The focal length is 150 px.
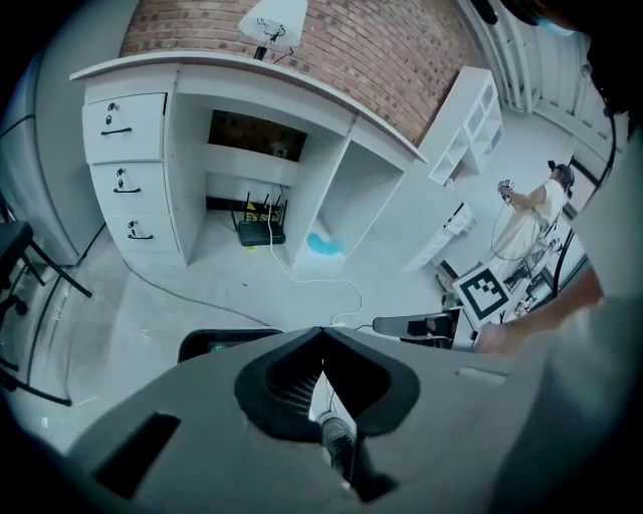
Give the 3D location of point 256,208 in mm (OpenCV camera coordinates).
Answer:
(-447, -307, 991)

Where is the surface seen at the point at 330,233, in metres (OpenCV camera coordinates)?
(0.066, -0.132, 1.052)

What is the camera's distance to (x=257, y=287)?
64.3 cm

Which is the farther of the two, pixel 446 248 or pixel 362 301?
pixel 446 248

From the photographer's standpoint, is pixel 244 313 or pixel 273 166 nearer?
pixel 244 313

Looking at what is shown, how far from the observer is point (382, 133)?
1.349 ft

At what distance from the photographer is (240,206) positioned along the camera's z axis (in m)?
0.943

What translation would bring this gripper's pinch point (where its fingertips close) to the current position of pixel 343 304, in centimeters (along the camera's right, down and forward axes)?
(10.9, 22.1, 64.6)

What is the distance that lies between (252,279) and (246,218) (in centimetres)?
43.9

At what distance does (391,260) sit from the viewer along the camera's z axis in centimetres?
131.7

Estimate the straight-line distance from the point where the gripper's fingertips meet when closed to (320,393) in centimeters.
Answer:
55.1

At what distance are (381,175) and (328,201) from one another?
1.606ft

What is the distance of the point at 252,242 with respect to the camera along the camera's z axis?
0.786 meters

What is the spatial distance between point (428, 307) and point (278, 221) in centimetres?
132.6

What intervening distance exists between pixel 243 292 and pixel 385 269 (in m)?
1.019

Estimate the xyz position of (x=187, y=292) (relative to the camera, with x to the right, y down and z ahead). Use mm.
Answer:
(-538, 165, 484)

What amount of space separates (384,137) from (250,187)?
0.805 m

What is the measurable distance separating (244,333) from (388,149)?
73.0cm

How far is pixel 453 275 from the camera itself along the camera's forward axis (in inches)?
66.44

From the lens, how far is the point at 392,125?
885mm

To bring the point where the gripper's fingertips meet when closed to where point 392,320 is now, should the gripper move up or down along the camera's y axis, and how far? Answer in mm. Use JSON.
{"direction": "down", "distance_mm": 49}

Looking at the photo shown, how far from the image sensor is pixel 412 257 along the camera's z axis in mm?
1141

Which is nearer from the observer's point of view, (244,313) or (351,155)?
(244,313)

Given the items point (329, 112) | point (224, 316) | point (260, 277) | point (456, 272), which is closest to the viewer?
point (329, 112)

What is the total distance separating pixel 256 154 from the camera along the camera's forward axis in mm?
679

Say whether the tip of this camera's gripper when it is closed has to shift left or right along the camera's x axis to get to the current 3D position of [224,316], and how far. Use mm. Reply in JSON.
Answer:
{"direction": "left", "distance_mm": 374}

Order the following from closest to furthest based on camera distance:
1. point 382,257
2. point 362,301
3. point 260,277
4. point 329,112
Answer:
point 329,112 < point 260,277 < point 362,301 < point 382,257
